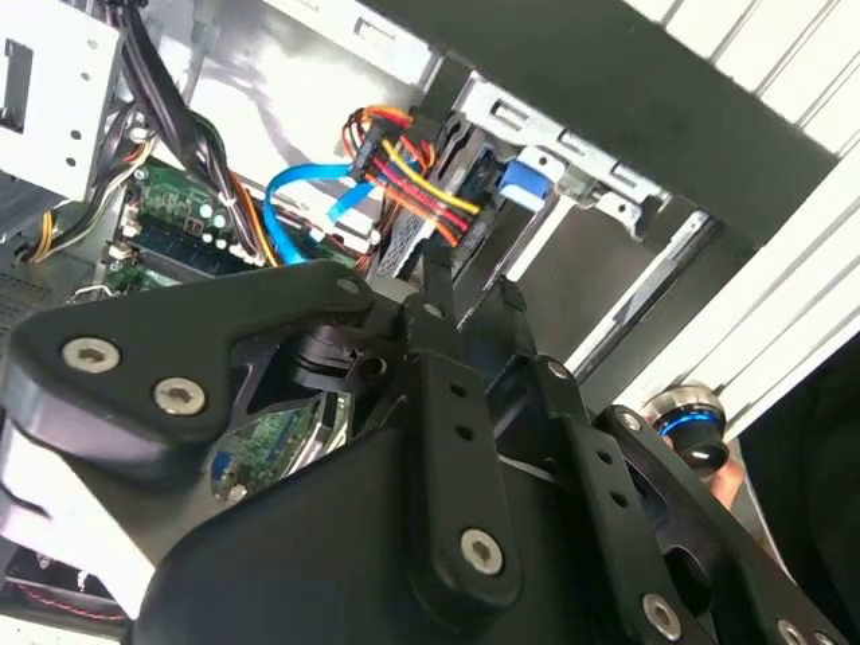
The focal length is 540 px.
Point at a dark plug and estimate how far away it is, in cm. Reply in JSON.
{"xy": [370, 152], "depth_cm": 18.9}
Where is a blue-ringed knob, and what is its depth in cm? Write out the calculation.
Position in the image: (687, 426)
Edge pixels: (665, 390), (726, 457)
Apparent size = sqrt((726 - 665)^2 + (457 - 390)^2) = 91 px
Physical size: about 7.1 cm
Distance from the camera = focal length * physical size / apparent size = 540 * 7.1 / 91 = 42.1 cm
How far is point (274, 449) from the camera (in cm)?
45.3
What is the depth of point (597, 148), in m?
0.171
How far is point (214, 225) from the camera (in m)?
0.335
